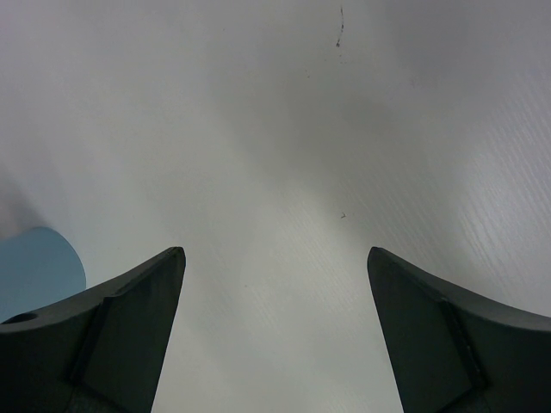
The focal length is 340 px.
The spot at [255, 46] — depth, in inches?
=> It's 9.6 inches away.
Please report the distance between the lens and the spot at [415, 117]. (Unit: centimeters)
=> That's 22.0 centimeters.
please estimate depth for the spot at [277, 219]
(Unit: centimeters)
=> 28.0 centimeters from the camera.
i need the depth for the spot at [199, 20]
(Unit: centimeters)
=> Looks like 25.2 centimeters.
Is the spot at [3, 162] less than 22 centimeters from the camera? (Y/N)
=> N.
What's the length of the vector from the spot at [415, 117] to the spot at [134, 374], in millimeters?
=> About 210 millimeters, straight-line.
